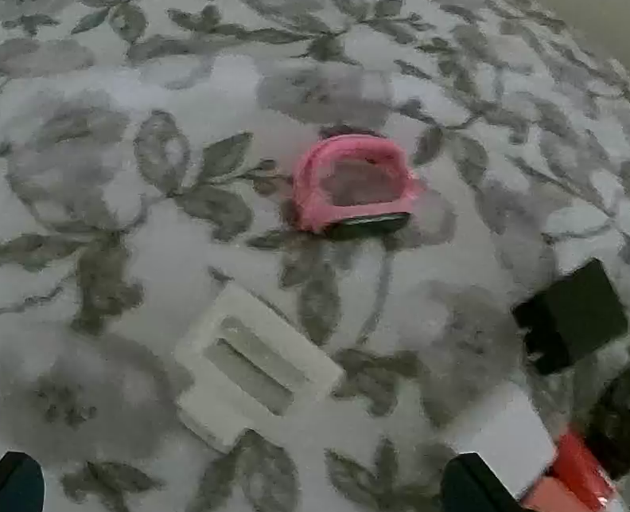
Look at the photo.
- depth from camera for the point at (x=186, y=233)
[A] 4.6 cm
[B] 9.8 cm
[C] 20.5 cm
- [C]
- Given the point at (x=63, y=134) and the point at (x=14, y=263), return the one farther from the camera.
[A] the point at (x=63, y=134)
[B] the point at (x=14, y=263)
- [A]
- what depth is the point at (x=42, y=328) at
[A] 17.2 cm
[B] 55.0 cm
[C] 30.7 cm
- [A]
- What's the distance from my viewpoint to the point at (x=543, y=71)?
[A] 33.9 cm
[B] 69.6 cm
[C] 142.9 cm
- [A]
